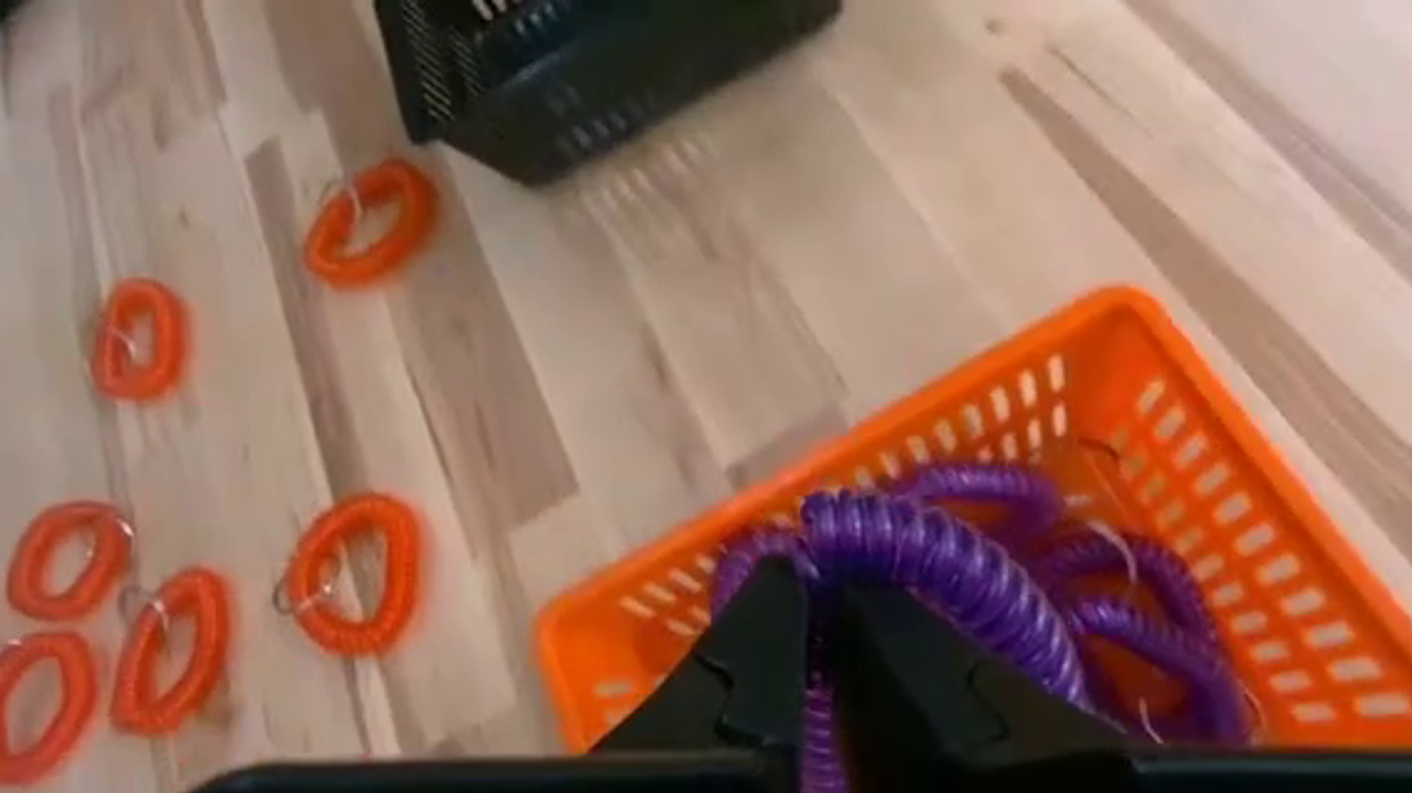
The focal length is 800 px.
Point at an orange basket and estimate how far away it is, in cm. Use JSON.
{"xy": [1096, 400], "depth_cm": 19.1}
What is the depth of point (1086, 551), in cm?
19.1
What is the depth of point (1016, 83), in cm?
25.2
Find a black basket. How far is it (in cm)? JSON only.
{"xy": [536, 78], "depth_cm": 24.0}
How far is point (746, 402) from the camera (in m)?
0.249
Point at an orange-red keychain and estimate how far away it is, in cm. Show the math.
Position in the image: (392, 182)
Opposite edges: (320, 278), (422, 177)
Size in pixels = √((422 − 320)² + (278 − 177)²) = 144 px
True size ≈ 5.7 cm
Depth = focal length × true size / size in pixels = 800 × 5.7 / 144 = 31.7 cm
